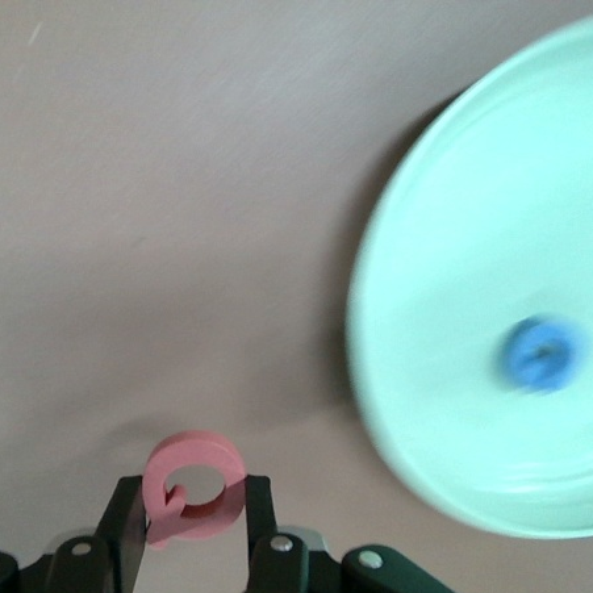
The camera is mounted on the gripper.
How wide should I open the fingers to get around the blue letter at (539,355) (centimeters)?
My estimate is 3.3 cm.
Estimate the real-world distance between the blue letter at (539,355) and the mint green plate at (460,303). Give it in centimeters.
Roughly 4.1 cm in a straight line.
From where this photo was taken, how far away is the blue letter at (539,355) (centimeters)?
21.0 cm.
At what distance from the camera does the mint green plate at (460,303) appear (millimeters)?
About 208 mm.
